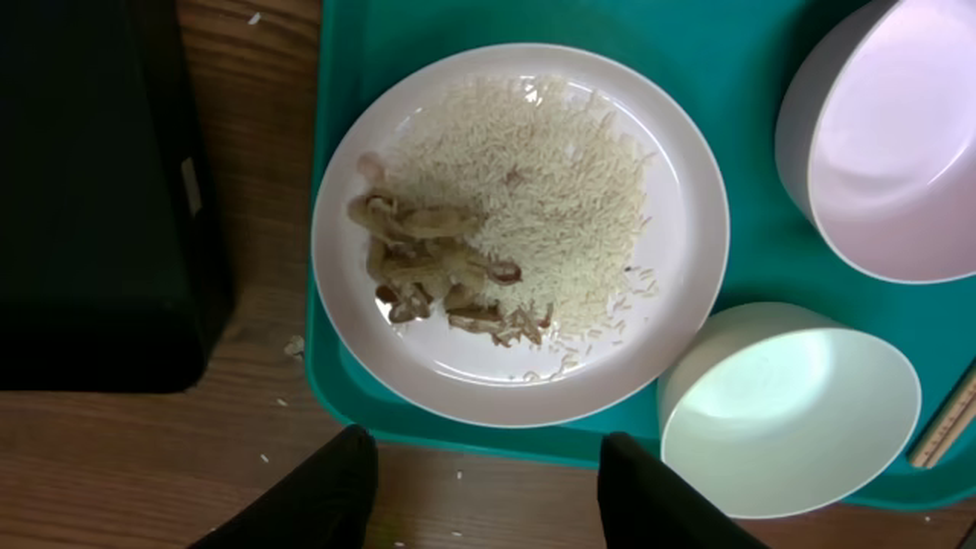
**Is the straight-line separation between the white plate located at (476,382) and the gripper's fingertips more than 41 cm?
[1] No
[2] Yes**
1

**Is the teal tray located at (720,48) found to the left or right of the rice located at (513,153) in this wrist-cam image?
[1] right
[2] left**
1

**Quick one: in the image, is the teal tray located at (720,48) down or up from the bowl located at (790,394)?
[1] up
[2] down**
1

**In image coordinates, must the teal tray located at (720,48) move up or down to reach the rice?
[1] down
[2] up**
1

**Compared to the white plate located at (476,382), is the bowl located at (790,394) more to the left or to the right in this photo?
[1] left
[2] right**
2

